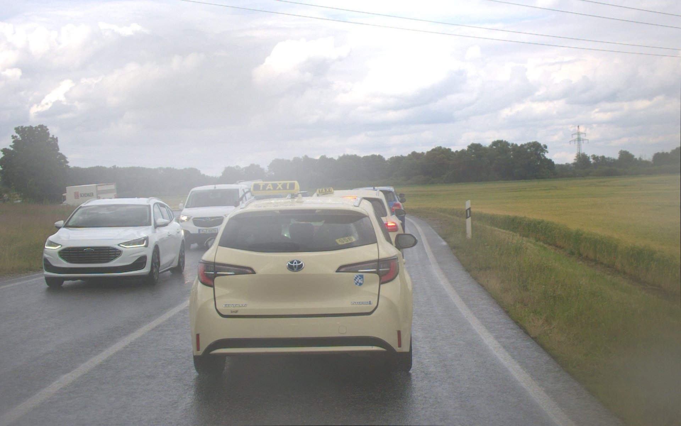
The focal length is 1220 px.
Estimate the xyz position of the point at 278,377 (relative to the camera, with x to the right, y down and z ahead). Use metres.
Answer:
(-0.46, 1.30, 9.41)

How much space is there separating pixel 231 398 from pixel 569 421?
259cm

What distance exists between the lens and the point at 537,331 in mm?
12578

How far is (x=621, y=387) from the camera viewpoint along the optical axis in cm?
918

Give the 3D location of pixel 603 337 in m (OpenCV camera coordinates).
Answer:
(2.64, 1.28, 12.09)

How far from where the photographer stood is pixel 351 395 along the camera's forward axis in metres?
8.91

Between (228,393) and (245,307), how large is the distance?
2.24 feet

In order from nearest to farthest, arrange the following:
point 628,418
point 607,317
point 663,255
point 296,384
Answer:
point 628,418 < point 296,384 < point 607,317 < point 663,255

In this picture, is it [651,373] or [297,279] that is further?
[651,373]

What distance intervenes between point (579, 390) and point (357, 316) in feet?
5.89

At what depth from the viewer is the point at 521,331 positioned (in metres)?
12.9

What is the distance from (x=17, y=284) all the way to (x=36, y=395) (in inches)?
472

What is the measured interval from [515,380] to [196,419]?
2550 mm

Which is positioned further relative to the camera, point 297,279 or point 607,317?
point 607,317

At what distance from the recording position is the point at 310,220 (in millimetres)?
9170

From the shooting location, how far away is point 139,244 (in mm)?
19857

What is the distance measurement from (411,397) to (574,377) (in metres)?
1.66

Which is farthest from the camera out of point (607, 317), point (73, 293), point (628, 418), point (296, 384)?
point (73, 293)

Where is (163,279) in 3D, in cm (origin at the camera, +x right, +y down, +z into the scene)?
(-294, 119, 2042)

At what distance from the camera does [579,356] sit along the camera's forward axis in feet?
34.7

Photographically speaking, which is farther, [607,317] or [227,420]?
[607,317]

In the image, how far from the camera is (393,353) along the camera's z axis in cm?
891

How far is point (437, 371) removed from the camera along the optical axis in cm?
916
